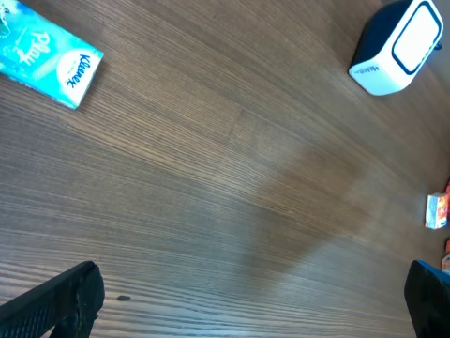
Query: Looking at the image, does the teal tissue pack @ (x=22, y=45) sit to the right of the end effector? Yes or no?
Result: no
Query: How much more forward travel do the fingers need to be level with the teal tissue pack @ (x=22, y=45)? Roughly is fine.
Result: The teal tissue pack @ (x=22, y=45) is 17 cm ahead.
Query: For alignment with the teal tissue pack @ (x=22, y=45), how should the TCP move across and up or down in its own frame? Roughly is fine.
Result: In the gripper's frame, pointing the fingers straight at the teal tissue pack @ (x=22, y=45) calls for a shift of 17 cm left and 6 cm up.
